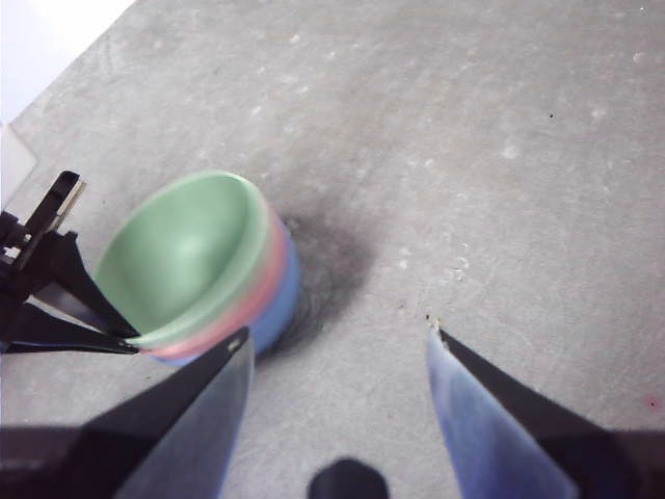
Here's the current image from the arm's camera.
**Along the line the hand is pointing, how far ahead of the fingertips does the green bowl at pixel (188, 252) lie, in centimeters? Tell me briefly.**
26.1cm or so.

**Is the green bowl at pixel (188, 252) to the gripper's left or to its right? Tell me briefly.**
My answer: left.

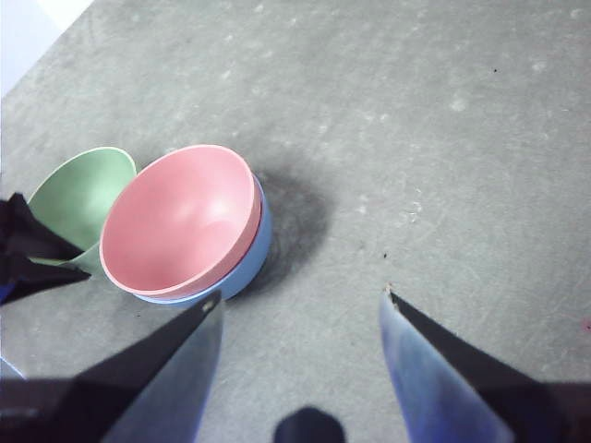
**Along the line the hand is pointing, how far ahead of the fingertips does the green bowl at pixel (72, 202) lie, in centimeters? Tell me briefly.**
34.8cm or so.

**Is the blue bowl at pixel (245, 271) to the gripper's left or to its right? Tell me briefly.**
My answer: left.

